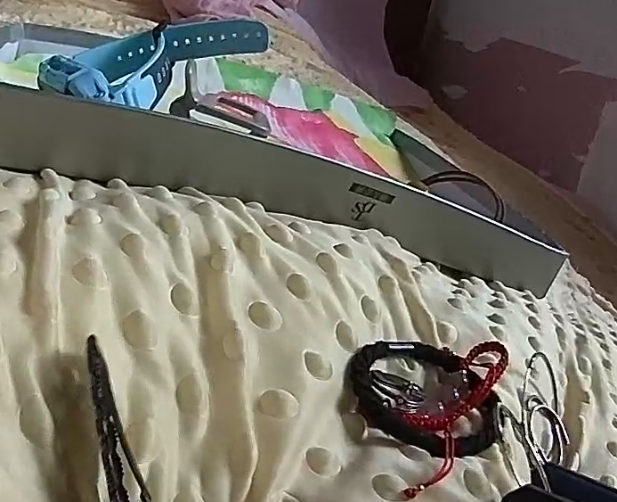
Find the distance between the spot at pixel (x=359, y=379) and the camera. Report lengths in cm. roughly 16.7 cm
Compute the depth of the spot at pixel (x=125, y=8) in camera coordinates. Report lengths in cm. roughly 115.7 cm
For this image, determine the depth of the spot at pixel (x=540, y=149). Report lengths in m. roughly 1.448 m
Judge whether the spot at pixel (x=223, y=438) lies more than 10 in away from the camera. no
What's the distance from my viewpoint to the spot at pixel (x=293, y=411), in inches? roughly 5.6 in
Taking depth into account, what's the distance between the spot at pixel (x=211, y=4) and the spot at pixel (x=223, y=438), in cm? roughly 119.7 cm
